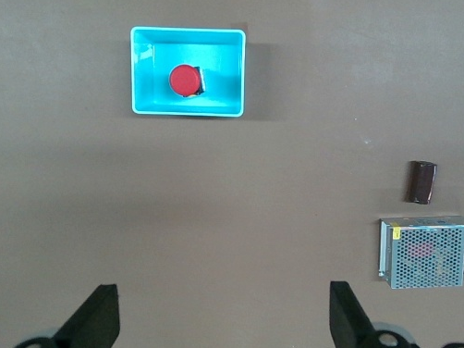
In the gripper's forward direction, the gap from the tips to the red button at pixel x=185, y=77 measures 11.5in.
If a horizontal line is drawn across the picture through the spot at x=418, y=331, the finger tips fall above it.
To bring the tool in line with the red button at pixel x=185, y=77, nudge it left.
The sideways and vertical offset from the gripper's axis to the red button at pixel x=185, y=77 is 2.7in to the left and 5.3in up.
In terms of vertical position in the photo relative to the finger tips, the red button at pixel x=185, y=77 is further up.
